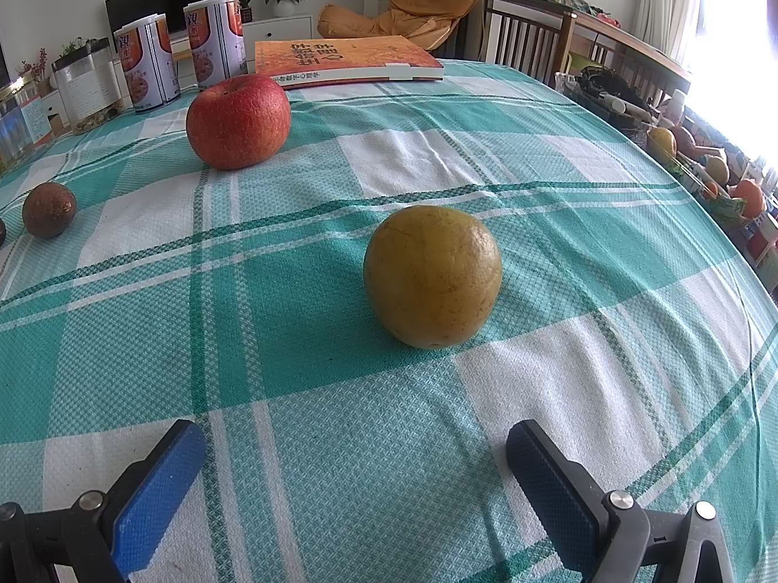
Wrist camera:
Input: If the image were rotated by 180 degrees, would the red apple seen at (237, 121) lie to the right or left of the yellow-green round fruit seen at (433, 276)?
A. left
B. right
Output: B
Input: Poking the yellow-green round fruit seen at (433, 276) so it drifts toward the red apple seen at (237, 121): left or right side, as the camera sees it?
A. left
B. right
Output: B
